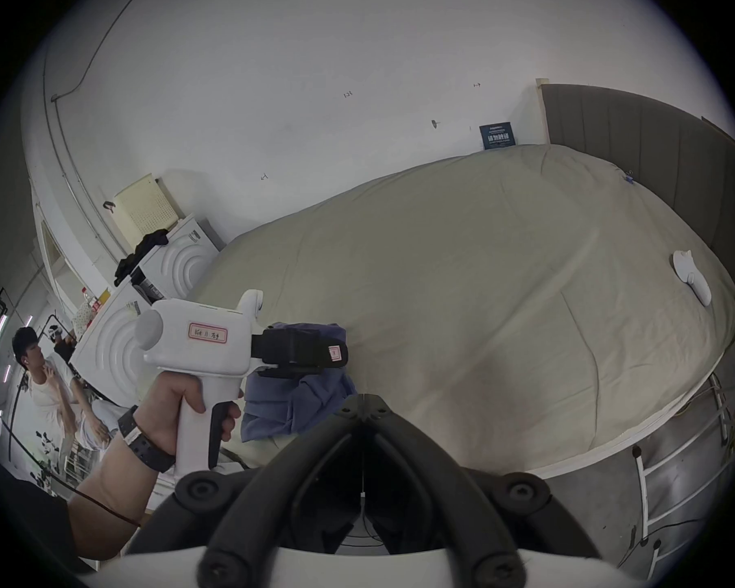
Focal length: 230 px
What's the distance from my viewpoint to point x=192, y=185?
A: 61.4cm
B: 119.4cm
Answer: B
What's the camera's distance to point x=561, y=319?
A: 77.7cm
B: 25.8cm
C: 53.8cm
D: 37.3cm
Answer: B
Between point x=381, y=275 and point x=376, y=323, what's closest to the camera?
A: point x=376, y=323
B: point x=381, y=275
Answer: A
How much distance separates the camera from point x=247, y=214?
A: 135.2cm
B: 87.0cm
Answer: A
Given point x=256, y=149 and point x=533, y=234, return the one closer to the camera.
A: point x=256, y=149
B: point x=533, y=234
Answer: B
In three-dimensional space, how far apart are point x=376, y=323 and point x=381, y=275?
A: 21.2cm
B: 12.8cm
C: 7.7cm
D: 4.6cm
Answer: B
Point x=256, y=149 and point x=192, y=185: distance?
A: 113.1cm
B: 61.7cm
Answer: B
